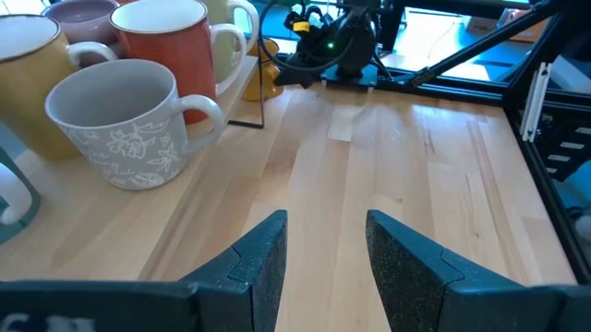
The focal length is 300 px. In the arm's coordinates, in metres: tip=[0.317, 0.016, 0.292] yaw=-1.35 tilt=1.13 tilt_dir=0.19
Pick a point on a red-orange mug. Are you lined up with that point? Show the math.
Red-orange mug: at (167, 36)
Where the gripper would land, going straight down: below the image
Error right in the image ≈ -0.129 m
Error up in the image ≈ 0.216 m
Image right, in the arm's axes = (cos(yaw), sin(yaw)) = (cos(-1.35), sin(-1.35)) = (0.219, -0.976)
Image up, in the arm's axes = (-sin(yaw), cos(yaw)) = (0.976, 0.219)
Move = error right · image right + error up · image up = -0.129 · (0.219, -0.976) + 0.216 · (0.976, 0.219) = (0.183, 0.173) m
Goal = tip + move = (0.317, 0.016) + (0.183, 0.173) = (0.500, 0.189) m
Length of the move = √(0.183² + 0.173²) = 0.252 m
Lined up (within 0.02 m)? 0.252 ≥ 0.02, so no
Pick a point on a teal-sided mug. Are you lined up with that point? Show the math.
Teal-sided mug: at (19, 195)
Where the gripper would land, going straight down: below the image
Error right in the image ≈ -0.212 m
Error up in the image ≈ 0.078 m
Image right, in the arm's axes = (cos(yaw), sin(yaw)) = (cos(-1.35), sin(-1.35)) = (0.219, -0.976)
Image up, in the arm's axes = (-sin(yaw), cos(yaw)) = (0.976, 0.219)
Move = error right · image right + error up · image up = -0.212 · (0.219, -0.976) + 0.078 · (0.976, 0.219) = (0.030, 0.224) m
Goal = tip + move = (0.317, 0.016) + (0.030, 0.224) = (0.347, 0.240) m
Length of the move = √(0.030² + 0.224²) = 0.226 m
Lined up (within 0.02 m)? 0.226 ≥ 0.02, so no
